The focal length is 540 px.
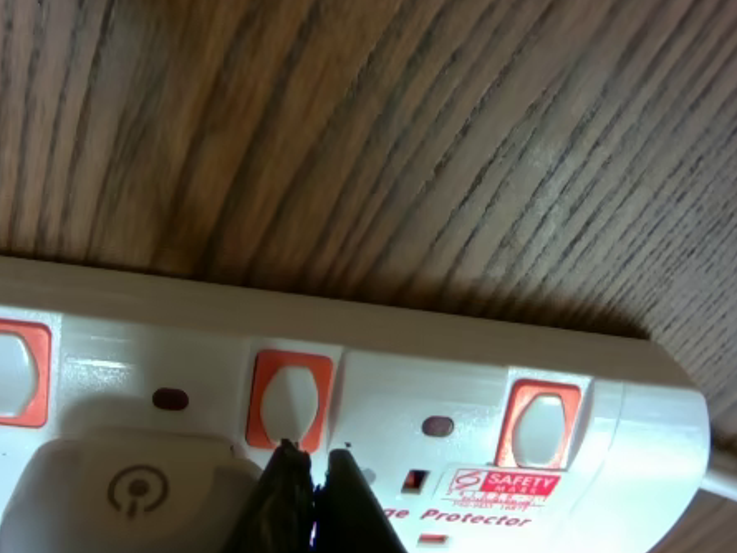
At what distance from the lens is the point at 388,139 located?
110 mm

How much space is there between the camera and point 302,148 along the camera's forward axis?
0.109 metres

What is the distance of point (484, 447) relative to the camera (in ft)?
0.402

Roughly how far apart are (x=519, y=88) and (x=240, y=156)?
0.187ft

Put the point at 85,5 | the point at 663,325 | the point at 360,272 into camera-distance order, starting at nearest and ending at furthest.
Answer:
the point at 85,5 < the point at 360,272 < the point at 663,325

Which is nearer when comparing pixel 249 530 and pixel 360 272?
pixel 249 530

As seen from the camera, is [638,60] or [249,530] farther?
[638,60]

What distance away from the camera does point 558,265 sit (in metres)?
0.131

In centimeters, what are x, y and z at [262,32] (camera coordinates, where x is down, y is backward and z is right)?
(-4.5, -9.7, -1.9)

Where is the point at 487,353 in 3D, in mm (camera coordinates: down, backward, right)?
(17, -122, 26)

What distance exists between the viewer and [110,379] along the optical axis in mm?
103

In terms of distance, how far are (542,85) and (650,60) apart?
2.1 centimetres

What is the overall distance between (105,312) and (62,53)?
0.049 metres

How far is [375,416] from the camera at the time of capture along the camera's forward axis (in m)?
0.116

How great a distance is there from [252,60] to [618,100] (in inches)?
2.88

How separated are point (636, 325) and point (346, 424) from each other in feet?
0.267

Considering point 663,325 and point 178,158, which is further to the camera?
point 663,325

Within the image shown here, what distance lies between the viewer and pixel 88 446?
9.1cm

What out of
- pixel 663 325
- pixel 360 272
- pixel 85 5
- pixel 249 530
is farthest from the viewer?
pixel 663 325

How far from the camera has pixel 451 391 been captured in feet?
0.384

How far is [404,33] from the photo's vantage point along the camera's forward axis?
0.100 meters

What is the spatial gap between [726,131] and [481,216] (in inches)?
2.09

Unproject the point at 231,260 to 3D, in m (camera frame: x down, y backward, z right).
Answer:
(-0.004, -0.119, -0.031)
